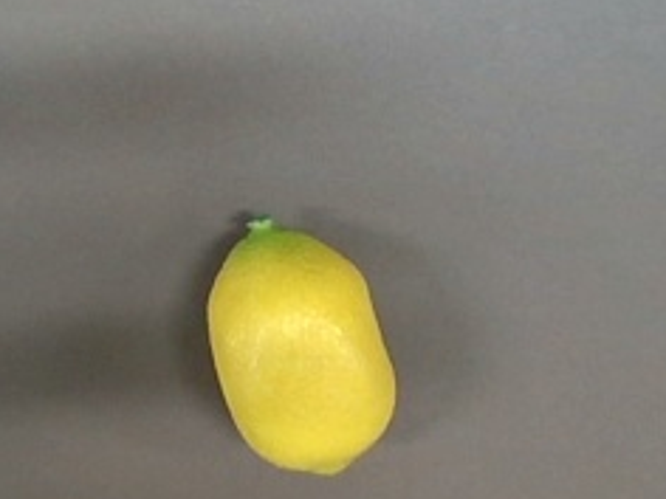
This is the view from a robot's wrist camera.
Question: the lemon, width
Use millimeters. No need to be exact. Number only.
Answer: 56

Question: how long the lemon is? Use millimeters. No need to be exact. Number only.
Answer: 92

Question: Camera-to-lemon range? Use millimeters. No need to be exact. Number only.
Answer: 356

